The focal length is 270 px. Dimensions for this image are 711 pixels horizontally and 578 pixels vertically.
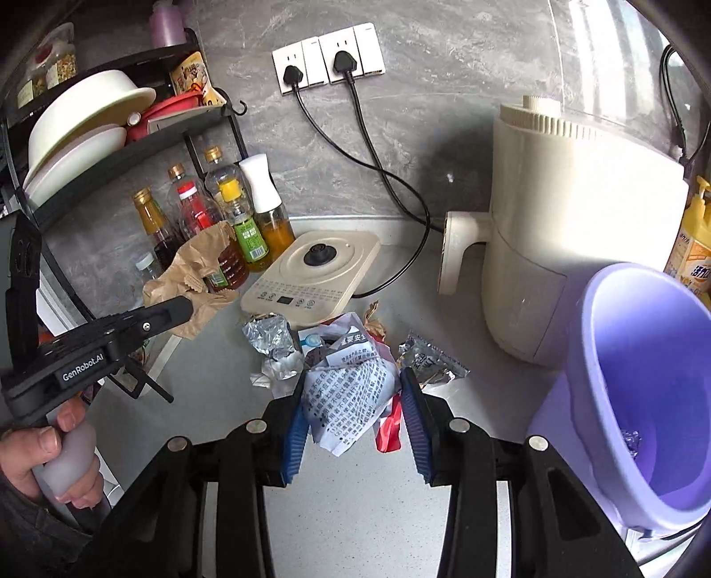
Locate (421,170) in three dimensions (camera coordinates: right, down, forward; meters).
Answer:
(0.105, -0.211, 0.384)

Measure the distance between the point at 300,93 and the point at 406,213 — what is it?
277 millimetres

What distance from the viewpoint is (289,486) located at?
22.3cm

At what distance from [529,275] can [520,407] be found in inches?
5.46

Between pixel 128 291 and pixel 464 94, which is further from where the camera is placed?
pixel 128 291

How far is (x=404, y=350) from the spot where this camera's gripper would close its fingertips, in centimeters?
17.3

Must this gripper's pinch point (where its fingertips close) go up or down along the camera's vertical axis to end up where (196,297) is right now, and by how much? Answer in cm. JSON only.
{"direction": "up", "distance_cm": 4.2}

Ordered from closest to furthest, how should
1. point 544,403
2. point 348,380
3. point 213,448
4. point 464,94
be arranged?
point 213,448, point 348,380, point 544,403, point 464,94

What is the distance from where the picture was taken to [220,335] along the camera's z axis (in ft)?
1.31

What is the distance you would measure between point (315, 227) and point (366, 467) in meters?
0.44

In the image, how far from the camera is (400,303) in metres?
0.38

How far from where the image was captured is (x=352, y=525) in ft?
0.61

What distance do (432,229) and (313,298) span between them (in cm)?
22.8

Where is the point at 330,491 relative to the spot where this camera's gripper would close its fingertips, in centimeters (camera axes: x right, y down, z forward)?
(-2.4, 14.1, 8.6)

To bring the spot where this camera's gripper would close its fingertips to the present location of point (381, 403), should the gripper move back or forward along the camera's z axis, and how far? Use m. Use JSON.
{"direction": "back", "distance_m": 0.025}

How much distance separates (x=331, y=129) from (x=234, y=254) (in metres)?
0.28

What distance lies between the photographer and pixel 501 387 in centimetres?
25.7

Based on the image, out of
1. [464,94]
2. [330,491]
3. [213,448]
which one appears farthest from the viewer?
[464,94]

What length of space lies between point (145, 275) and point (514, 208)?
0.58m

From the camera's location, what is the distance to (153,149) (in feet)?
1.08

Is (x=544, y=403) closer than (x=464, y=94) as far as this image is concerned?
Yes

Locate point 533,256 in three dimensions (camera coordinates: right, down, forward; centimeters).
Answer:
(14.6, -4.0, 18.8)

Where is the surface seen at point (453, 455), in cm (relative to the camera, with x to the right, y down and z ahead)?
(2.7, 4.2, 6.5)

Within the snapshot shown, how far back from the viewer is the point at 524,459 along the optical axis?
5.6 cm

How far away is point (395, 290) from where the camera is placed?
1.306 feet

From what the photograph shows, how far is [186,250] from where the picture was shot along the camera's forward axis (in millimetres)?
166

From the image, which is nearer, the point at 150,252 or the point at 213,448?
the point at 213,448
